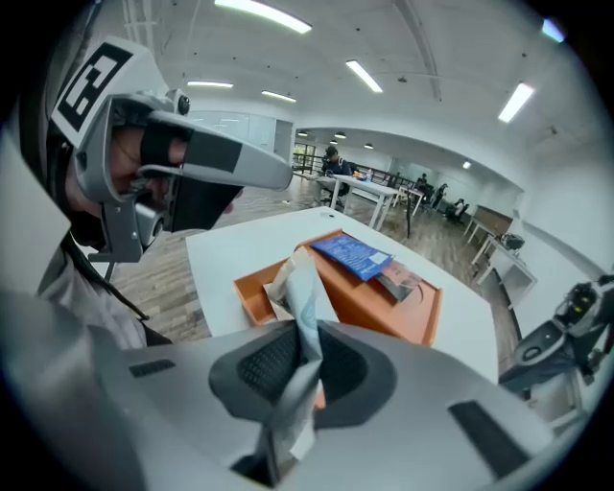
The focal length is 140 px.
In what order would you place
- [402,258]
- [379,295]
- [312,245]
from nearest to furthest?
[379,295], [312,245], [402,258]

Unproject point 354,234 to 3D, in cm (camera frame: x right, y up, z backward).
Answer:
(16.1, 5.1, -49.4)

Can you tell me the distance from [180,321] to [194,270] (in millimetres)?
972

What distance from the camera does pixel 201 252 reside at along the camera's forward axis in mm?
303

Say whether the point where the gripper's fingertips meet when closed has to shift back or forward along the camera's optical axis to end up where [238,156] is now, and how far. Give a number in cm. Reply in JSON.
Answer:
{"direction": "back", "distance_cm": 2.4}

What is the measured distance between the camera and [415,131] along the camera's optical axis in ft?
8.552

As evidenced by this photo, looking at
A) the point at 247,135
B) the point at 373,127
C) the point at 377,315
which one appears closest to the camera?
the point at 377,315

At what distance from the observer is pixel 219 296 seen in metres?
0.225

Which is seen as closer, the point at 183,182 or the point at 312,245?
the point at 183,182

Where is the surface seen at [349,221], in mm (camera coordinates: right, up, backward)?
(170, 117, -584)

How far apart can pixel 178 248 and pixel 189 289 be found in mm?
671

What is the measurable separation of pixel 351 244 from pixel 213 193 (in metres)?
0.229

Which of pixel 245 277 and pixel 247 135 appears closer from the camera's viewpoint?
pixel 245 277

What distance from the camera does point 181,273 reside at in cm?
108.6

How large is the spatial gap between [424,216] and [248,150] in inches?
227.18

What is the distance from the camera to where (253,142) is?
4.421 meters

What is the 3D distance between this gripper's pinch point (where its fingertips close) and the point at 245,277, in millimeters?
124

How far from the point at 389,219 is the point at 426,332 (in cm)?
344.1

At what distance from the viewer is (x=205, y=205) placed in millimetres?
111

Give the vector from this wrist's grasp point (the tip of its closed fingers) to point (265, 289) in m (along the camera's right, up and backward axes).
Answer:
(-0.066, -0.014, -0.127)

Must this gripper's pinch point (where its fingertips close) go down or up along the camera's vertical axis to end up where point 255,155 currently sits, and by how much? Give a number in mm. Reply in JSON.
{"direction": "up", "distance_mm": 116}

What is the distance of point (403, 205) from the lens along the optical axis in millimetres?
4544

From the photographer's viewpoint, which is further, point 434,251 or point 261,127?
point 261,127

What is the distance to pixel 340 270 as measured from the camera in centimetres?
22.0

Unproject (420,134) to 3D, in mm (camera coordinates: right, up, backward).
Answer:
(2858, 2928, -2561)

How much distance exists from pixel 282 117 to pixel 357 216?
512.2cm

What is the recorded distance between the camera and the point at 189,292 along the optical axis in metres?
0.968
